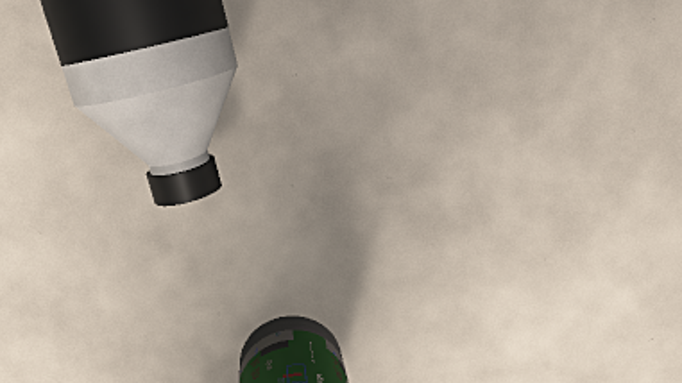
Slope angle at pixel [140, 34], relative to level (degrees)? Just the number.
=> 8
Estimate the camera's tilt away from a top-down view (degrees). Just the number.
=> 18
